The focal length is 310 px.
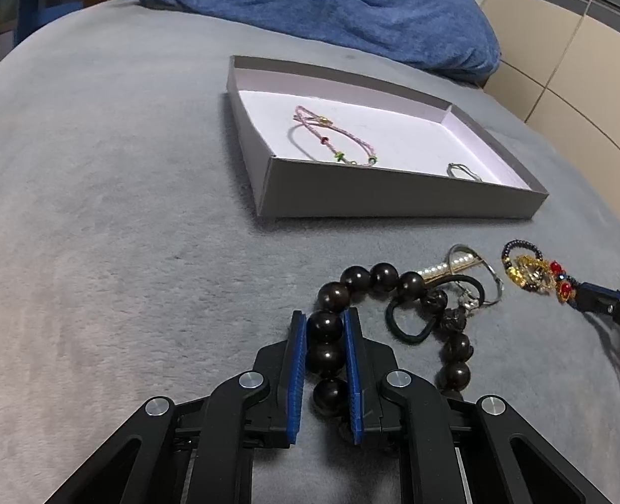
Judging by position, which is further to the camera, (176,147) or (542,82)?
(542,82)

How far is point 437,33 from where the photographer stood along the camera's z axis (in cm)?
73.6

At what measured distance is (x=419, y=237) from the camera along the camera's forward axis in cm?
18.7

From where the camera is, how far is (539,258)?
218 mm

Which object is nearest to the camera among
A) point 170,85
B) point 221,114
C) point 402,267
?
point 402,267

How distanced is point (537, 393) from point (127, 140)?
0.987 ft

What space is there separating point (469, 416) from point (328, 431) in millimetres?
51

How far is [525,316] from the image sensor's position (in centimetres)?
16.4

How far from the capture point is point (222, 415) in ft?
0.21

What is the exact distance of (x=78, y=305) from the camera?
3.92 inches

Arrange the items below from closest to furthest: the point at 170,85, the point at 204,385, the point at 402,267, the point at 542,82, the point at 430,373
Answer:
the point at 204,385, the point at 430,373, the point at 402,267, the point at 170,85, the point at 542,82

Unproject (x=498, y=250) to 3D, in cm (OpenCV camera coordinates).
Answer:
(14.5, 0.0, 20.7)

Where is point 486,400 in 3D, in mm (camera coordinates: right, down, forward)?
(45, 39, 64)

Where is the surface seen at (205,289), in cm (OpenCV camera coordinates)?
(-4.4, 1.6, 12.4)

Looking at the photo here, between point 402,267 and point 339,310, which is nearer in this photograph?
point 339,310

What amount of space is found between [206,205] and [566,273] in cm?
29.0

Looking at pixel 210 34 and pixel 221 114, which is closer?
pixel 221 114

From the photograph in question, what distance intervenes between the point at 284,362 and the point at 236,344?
3.0 cm

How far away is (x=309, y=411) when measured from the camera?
0.10 metres

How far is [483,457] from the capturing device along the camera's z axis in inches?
2.04

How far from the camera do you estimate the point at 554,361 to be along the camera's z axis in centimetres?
14.3

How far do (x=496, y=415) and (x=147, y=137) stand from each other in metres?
0.24
